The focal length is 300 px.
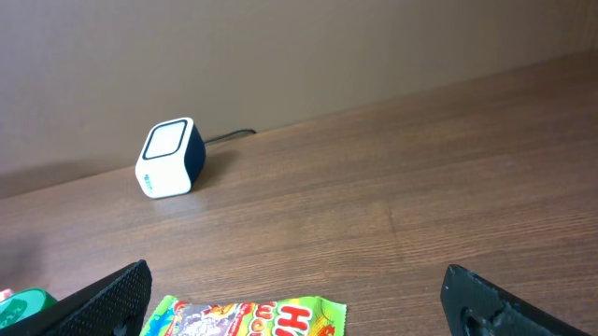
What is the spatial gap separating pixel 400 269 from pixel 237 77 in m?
0.44

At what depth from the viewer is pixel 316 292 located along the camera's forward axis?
275 millimetres

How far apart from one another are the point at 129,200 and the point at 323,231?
14.85 inches

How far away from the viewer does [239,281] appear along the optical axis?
309 mm

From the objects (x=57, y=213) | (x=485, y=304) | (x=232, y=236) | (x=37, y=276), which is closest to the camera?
(x=485, y=304)

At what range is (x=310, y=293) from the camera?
27.5 centimetres

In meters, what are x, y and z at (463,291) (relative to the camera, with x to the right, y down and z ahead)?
(0.046, 0.034, 0.083)

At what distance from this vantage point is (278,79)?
56.8cm

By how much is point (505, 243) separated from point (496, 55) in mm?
427

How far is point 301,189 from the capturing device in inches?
16.36

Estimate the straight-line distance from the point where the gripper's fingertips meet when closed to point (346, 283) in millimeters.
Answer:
199

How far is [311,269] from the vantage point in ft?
0.98

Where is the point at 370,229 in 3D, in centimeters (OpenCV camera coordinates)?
(7.9, 6.6, 32.2)

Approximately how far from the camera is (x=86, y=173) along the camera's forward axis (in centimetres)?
67.8

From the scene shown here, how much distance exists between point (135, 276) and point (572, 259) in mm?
309

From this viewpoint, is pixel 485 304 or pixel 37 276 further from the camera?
pixel 37 276

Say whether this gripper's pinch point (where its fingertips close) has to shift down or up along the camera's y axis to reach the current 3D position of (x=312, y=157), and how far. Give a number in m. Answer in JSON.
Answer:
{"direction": "up", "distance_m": 0.050}

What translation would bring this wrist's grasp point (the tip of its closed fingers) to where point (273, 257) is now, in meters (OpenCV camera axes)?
(-0.024, 0.062, 0.231)

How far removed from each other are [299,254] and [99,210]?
40.6 cm

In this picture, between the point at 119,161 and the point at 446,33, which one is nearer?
the point at 446,33

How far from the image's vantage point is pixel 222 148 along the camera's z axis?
60.4 centimetres

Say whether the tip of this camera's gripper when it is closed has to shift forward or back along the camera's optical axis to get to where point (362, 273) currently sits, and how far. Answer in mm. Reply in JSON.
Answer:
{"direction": "forward", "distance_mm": 183}

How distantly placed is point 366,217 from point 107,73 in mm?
537

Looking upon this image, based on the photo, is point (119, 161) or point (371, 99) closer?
point (371, 99)

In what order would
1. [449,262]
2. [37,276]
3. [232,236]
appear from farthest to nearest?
1. [37,276]
2. [232,236]
3. [449,262]

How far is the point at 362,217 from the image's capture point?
0.34 meters

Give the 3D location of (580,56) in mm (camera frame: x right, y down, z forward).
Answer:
(498, -194, 527)
